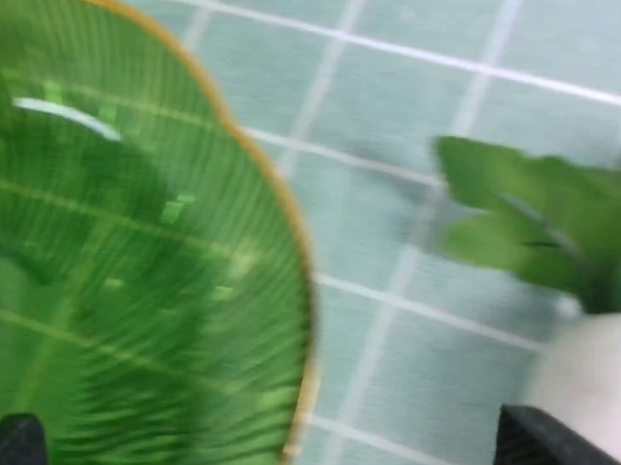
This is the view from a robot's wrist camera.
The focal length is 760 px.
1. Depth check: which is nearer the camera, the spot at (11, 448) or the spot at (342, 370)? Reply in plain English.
Comparing how far the spot at (11, 448) and the spot at (342, 370) are from the camera, the nearer is the spot at (11, 448).
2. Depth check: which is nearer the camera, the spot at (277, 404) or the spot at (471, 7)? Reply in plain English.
Comparing how far the spot at (277, 404) and the spot at (471, 7) are from the camera, the nearer is the spot at (277, 404).
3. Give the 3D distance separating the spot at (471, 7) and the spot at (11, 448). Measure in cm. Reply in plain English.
The spot at (471, 7) and the spot at (11, 448) are 21.2cm apart.
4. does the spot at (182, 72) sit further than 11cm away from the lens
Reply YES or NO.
YES
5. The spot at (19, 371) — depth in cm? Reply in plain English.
The spot at (19, 371) sits 22.7cm from the camera.
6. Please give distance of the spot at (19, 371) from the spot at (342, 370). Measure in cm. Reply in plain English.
Between the spot at (19, 371) and the spot at (342, 370), the distance is 9.8cm.
